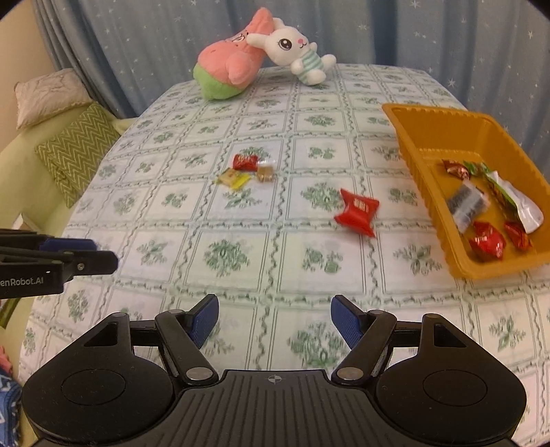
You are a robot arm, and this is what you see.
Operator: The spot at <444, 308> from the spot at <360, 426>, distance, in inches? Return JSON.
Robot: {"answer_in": 8.6}
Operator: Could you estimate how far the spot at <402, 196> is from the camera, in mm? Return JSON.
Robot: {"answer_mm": 285}
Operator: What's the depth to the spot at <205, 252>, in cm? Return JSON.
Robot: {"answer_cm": 28.2}
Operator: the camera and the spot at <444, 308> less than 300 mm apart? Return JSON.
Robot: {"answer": true}
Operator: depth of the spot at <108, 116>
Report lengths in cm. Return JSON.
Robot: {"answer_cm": 105.6}
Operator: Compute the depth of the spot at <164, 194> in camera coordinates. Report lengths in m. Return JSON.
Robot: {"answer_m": 0.354}
